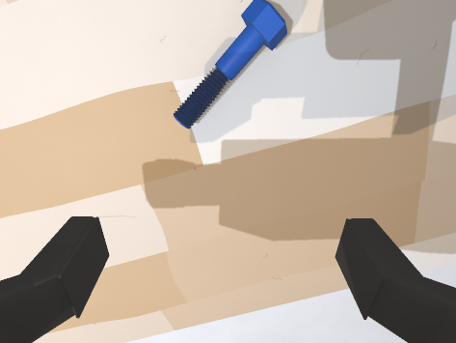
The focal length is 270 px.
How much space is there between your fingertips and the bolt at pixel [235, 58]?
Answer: About 6.9 cm
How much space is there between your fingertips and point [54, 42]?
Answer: About 10.4 cm
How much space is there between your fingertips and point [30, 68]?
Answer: About 10.7 cm
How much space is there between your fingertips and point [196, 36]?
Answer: About 8.3 cm
